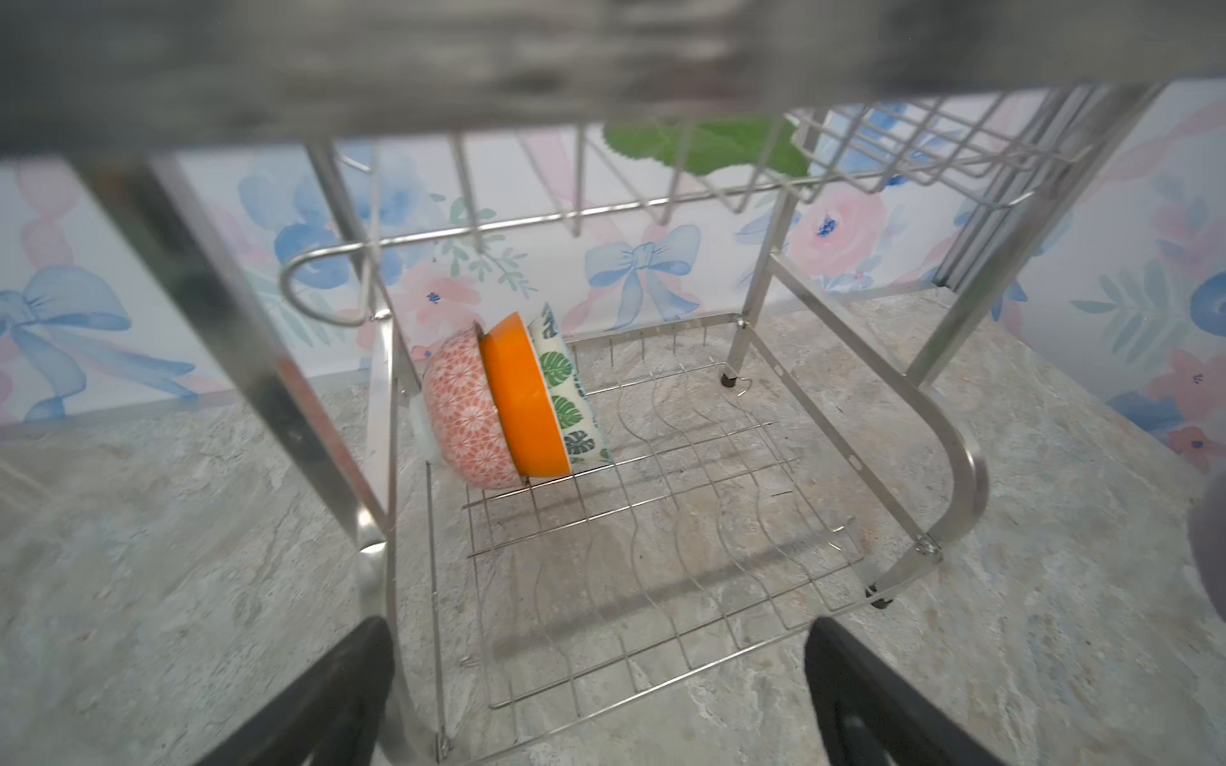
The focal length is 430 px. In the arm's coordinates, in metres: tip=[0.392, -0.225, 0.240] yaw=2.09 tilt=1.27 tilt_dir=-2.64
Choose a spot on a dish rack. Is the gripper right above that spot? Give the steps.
Dish rack: pixel (700, 498)
Spot straight below the gripper: below the image
Gap right in the image ≈ 0.096 m
Gap up in the image ≈ 0.180 m
Image right, in the arm's axes = (cos(yaw), sin(yaw)) = (cos(2.09), sin(2.09)) = (-0.496, 0.868)
Image up, in the arm's axes = (-sin(yaw), cos(yaw)) = (-0.868, -0.496)
Move = gap right × image right + gap up × image up = 0.096 × (-0.496, 0.868) + 0.180 × (-0.868, -0.496) = (-0.204, -0.006) m
Target = tip + move = (0.392, -0.225) + (-0.204, -0.006) = (0.188, -0.231) m
Length of the move = √((-0.204)² + (-0.006)²) = 0.204 m
Lined up (within 0.02 m)? 0.204 ≥ 0.02, so no
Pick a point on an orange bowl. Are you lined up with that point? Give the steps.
Orange bowl: pixel (517, 381)
Spot straight below the gripper: below the image
Gap right in the image ≈ -0.047 m
Gap up in the image ≈ 0.164 m
Image right, in the arm's axes = (cos(yaw), sin(yaw)) = (cos(2.09), sin(2.09)) = (-0.496, 0.868)
Image up, in the arm's axes = (-sin(yaw), cos(yaw)) = (-0.868, -0.496)
Move = gap right × image right + gap up × image up = -0.047 × (-0.496, 0.868) + 0.164 × (-0.868, -0.496) = (-0.119, -0.122) m
Target = tip + move = (0.392, -0.225) + (-0.119, -0.122) = (0.273, -0.347) m
Length of the move = √((-0.119)² + (-0.122)²) = 0.170 m
Lined up (within 0.02 m)? 0.170 ≥ 0.02, so no
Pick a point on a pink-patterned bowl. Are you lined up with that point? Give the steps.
Pink-patterned bowl: pixel (466, 424)
Spot straight below the gripper: below the image
Gap right in the image ≈ -0.077 m
Gap up in the image ≈ 0.142 m
Image right, in the arm's axes = (cos(yaw), sin(yaw)) = (cos(2.09), sin(2.09)) = (-0.496, 0.868)
Image up, in the arm's axes = (-sin(yaw), cos(yaw)) = (-0.868, -0.496)
Move = gap right × image right + gap up × image up = -0.077 × (-0.496, 0.868) + 0.142 × (-0.868, -0.496) = (-0.085, -0.137) m
Target = tip + move = (0.392, -0.225) + (-0.085, -0.137) = (0.307, -0.362) m
Length of the move = √((-0.085)² + (-0.137)²) = 0.161 m
Lined up (within 0.02 m)? 0.161 ≥ 0.02, so no
